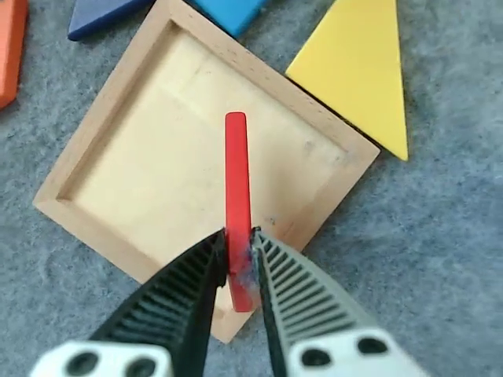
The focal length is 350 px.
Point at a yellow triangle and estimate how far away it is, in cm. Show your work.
Location: (361, 71)
Endpoints: (300, 85), (401, 77)
Apparent size = sqrt((401 - 300)^2 + (85 - 77)^2) = 101 px
Physical size: about 4.3 cm
Depth = focal length * physical size / apparent size = 350 * 4.3 / 101 = 14.9 cm
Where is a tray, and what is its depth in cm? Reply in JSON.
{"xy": [108, 105], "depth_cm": 16.5}
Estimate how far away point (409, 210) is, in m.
0.17
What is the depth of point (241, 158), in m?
0.14
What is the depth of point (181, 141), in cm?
17.1
